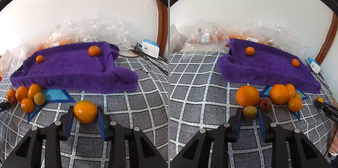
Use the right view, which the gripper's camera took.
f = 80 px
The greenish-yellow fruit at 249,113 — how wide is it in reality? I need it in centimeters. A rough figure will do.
2
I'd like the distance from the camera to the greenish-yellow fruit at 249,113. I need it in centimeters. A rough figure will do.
11
